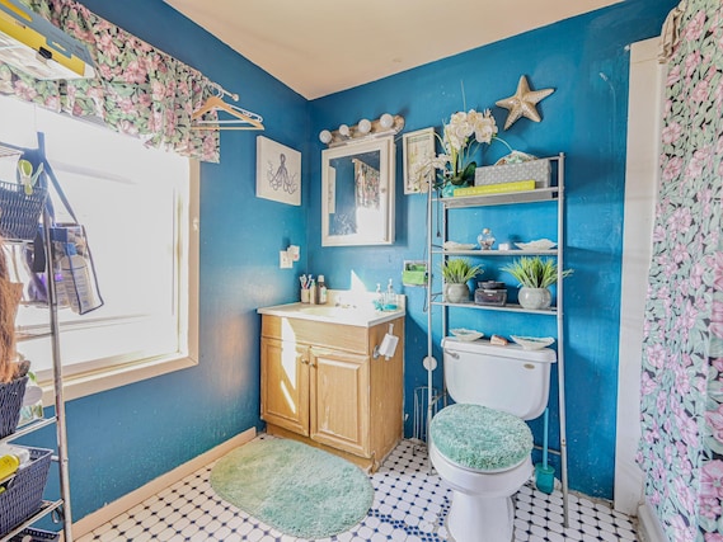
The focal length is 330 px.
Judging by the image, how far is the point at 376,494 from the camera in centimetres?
165

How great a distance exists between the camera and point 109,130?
145 centimetres

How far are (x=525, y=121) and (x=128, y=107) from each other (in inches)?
75.0

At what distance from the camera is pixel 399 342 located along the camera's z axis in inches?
83.4

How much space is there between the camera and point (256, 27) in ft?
5.70

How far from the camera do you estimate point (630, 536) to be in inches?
56.1

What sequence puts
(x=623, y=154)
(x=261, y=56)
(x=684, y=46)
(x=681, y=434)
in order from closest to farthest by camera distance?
(x=681, y=434) < (x=684, y=46) < (x=623, y=154) < (x=261, y=56)

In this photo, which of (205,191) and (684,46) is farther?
(205,191)

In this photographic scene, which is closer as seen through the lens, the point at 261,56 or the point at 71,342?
the point at 71,342

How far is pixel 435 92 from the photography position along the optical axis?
2027 millimetres

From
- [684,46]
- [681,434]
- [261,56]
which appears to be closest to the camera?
[681,434]

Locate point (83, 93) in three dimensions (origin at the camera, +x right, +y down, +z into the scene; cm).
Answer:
(-107, -68, 124)

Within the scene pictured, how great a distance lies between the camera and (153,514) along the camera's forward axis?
148 centimetres

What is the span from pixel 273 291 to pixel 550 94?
1971 millimetres

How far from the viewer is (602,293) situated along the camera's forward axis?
5.33 ft

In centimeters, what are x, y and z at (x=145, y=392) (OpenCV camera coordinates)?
(-104, 59, 157)

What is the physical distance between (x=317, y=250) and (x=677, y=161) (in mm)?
1965

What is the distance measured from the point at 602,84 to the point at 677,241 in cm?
89

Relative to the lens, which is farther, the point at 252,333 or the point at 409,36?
the point at 252,333

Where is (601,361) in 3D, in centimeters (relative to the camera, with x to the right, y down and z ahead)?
(116, 44, 164)

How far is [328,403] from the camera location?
1.90 metres

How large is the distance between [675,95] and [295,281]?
2203mm

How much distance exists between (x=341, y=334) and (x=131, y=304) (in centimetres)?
107
